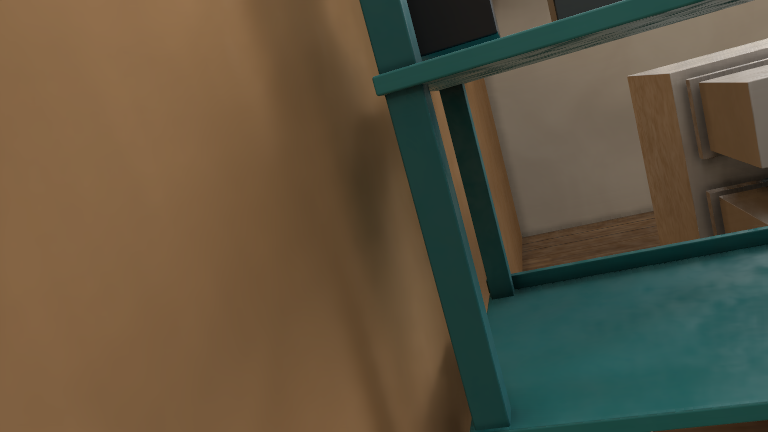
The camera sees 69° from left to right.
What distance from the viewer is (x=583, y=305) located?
2.150ft

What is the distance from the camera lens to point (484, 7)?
0.459m

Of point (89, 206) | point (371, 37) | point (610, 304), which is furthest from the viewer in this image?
point (610, 304)

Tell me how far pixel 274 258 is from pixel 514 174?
2.610 meters

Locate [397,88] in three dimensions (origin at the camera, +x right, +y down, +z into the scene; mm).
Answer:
(10, -94, 416)

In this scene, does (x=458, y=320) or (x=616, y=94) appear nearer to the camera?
(x=458, y=320)

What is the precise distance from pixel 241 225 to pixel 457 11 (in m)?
0.270

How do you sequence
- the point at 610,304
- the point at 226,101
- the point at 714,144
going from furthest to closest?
the point at 714,144
the point at 610,304
the point at 226,101

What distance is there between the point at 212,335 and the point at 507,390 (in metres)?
0.334

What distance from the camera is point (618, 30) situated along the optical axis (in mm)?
441

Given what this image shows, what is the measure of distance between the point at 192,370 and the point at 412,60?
26.8 centimetres

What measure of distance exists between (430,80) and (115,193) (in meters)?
0.248

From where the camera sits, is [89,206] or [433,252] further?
[433,252]

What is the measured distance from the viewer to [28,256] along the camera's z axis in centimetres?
18.4

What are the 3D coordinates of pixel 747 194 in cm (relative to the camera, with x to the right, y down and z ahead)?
(71.0, -4.2, 109.7)

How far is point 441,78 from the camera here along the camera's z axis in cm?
41.7

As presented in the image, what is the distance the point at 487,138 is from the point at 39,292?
2.049 metres

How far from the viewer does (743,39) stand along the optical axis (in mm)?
2479

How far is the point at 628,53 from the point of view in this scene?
8.518ft

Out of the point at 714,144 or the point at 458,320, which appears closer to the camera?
the point at 458,320

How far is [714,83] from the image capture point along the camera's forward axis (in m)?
1.011

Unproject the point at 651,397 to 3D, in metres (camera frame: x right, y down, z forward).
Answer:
(0.213, 0.145, 0.448)

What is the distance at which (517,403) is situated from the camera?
49.2 centimetres
